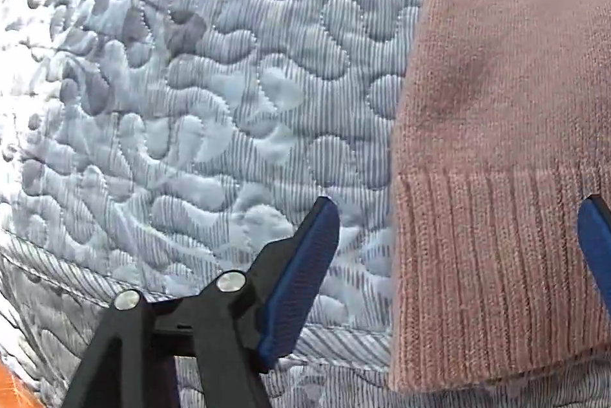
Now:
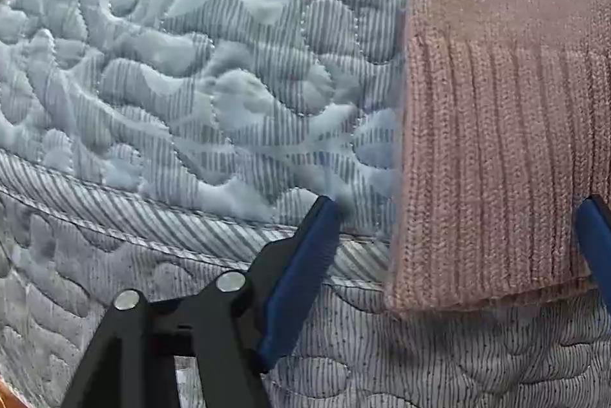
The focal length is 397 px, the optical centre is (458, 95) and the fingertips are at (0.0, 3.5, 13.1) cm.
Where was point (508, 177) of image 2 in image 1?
[483, 289]
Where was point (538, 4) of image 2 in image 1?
[511, 124]
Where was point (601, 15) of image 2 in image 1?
[572, 126]
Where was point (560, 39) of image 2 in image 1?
[531, 159]
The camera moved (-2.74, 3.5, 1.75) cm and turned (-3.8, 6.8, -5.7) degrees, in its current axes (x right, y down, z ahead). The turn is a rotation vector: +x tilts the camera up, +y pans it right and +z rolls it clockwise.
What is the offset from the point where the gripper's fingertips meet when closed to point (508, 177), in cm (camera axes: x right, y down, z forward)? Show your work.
In image 1: (483, 289)
Lens distortion: large, but it has little effect on this depth
Corrected for the turn = (483, 289) rotated by (3.8, -6.8, 5.7) degrees = (418, 257)
Parallax in x = 418 − 508 = -90 px
Pixels from centre = 418 − 458 = -40 px
Depth = (focal length × move right − pixels from centre × move ahead) / parallax = (397 × (-2.74) − (-40) × 1.75) / (-90) = (-1087.78 − (-70)) / (-90) = -1017.78 / (-90) = 11.3 cm
Right of the camera = (x − centre x) × depth / focal length = (508 − 458) × 11.3 / 397 = 1.4 cm
Down from the camera = (y − centre y) × depth / focal length = (177 − 95) × 11.3 / 397 = 2.3 cm
Offset = (right, down, depth) − fingertips = (1.4, 2.3, 11.3) − (0.0, 3.5, 13.1) = (1.4, -1.2, -1.8) cm
Between the fingers? maybe
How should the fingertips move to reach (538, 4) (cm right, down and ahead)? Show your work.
In image 1: (511, 124)
Lens distortion: small
Corrected for the turn = (511, 124) rotated by (3.8, -6.8, 5.7) degrees = (462, 100)
Parallax in y = 100 − 4 = 96 px
Pixels from centre = 100 − 95 = 5 px
Depth = (focal length × move down − pixels from centre × move ahead) / parallax = (397 × 3.5 − 5 × 1.75) / 96 = (1389.5 − 8.75) / 96 = 1380.75 / 96 = 14.4 cm
Right of the camera = (x − centre x) × depth / focal length = (538 − 458) × 14.4 / 397 = 2.9 cm
Down from the camera = (y − centre y) × depth / focal length = (4 − 95) × 14.4 / 397 = -3.3 cm
Offset = (right, down, depth) − fingertips = (2.9, -3.3, 14.4) − (0.0, 3.5, 13.1) = (2.9, -6.8, 1.3) cm
Between the fingers? no
